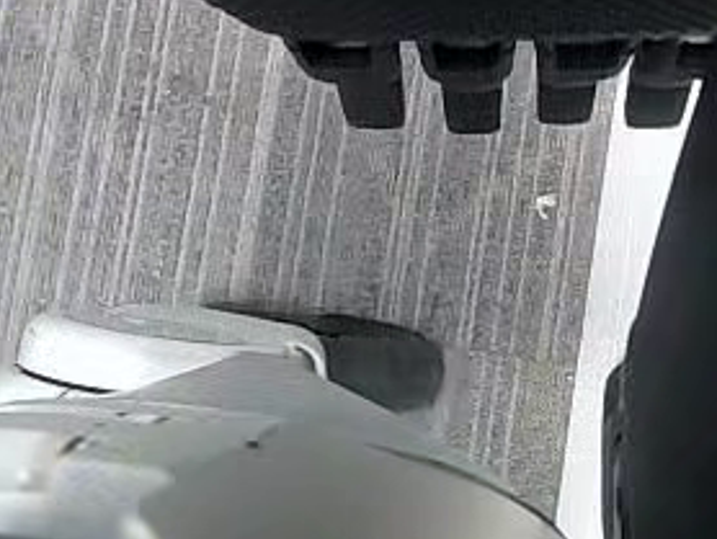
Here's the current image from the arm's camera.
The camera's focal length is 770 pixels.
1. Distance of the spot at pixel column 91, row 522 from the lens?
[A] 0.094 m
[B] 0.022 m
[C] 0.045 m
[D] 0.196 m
A
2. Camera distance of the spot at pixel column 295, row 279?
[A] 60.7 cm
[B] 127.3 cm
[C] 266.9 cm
A
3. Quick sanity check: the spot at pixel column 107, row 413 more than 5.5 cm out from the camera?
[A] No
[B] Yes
B
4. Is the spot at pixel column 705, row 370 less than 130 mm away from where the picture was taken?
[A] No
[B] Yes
B
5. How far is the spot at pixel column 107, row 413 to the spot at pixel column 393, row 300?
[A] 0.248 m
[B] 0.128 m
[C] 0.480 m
C
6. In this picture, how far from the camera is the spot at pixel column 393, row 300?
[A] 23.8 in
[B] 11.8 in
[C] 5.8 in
A
